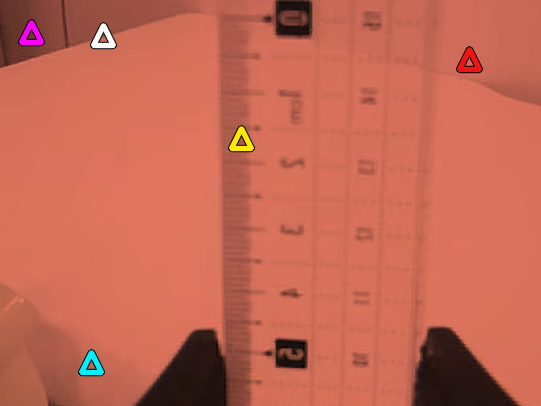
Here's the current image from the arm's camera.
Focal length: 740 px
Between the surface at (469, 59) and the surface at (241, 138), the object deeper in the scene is the surface at (469, 59).
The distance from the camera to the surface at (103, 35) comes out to 1.10 m.
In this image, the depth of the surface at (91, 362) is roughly 0.40 m.
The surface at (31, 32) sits 1.18 m from the camera.
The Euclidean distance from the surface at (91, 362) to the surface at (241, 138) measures 0.33 m.
